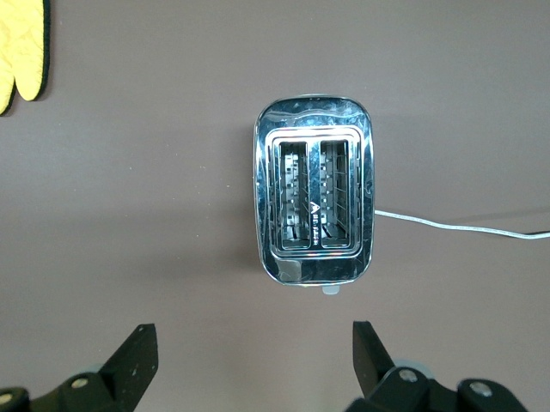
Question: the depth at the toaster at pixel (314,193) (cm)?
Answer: ~42.8 centimetres.

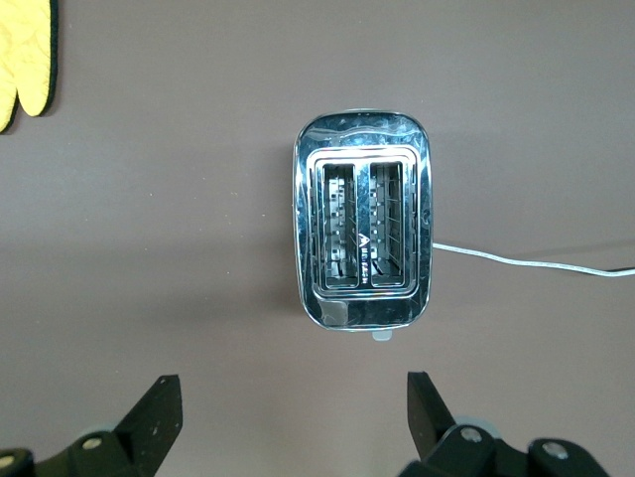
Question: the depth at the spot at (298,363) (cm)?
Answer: ~63.6 centimetres.

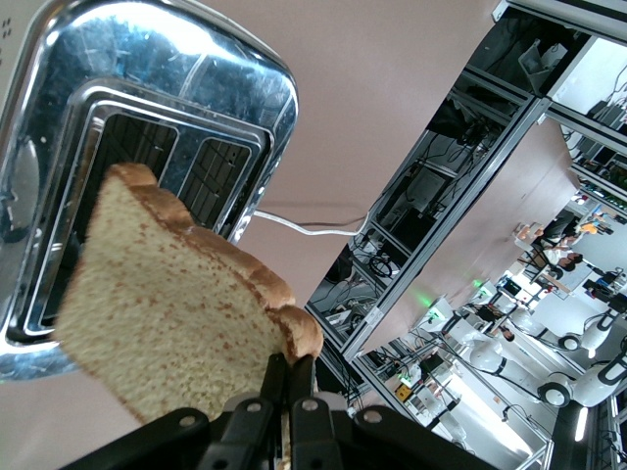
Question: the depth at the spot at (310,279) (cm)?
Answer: ~81.9 centimetres.

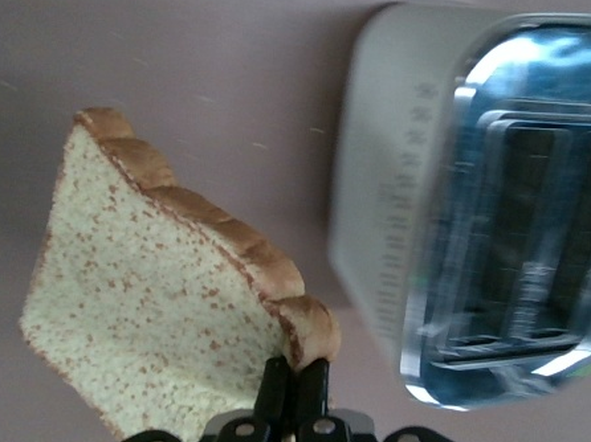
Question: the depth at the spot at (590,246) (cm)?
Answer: ~30.8 centimetres.

